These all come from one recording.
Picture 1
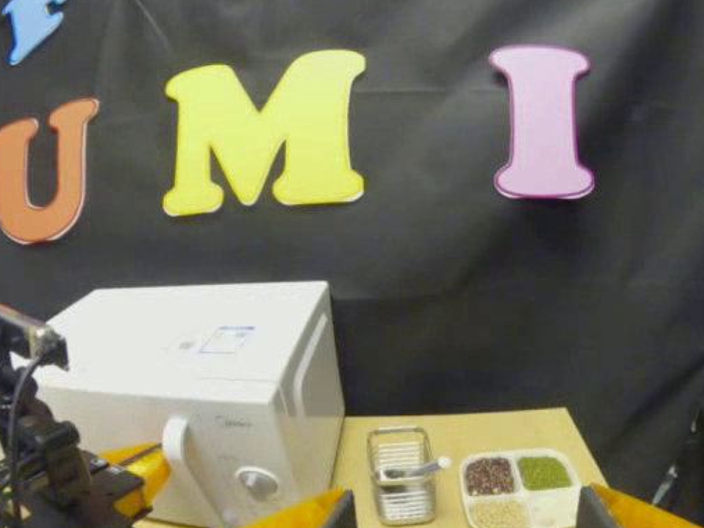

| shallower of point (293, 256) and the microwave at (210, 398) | The microwave at (210, 398) |
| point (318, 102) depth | 67.5 cm |
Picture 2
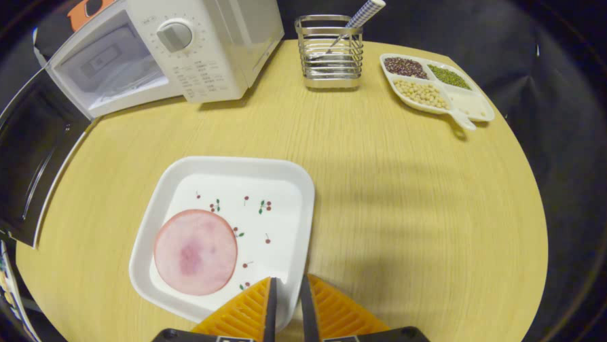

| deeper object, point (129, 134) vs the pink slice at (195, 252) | Point (129, 134) |
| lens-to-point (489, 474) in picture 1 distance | 48.2 cm |
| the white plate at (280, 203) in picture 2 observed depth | 17.2 cm |
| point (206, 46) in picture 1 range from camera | 66.3 cm |
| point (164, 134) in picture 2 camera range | 24.4 cm |
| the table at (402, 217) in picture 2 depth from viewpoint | 16.0 cm |
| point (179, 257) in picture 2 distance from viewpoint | 14.1 cm |
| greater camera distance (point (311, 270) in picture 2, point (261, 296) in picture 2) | Point (311, 270) in picture 2 |
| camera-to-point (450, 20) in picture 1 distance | 60.1 cm |
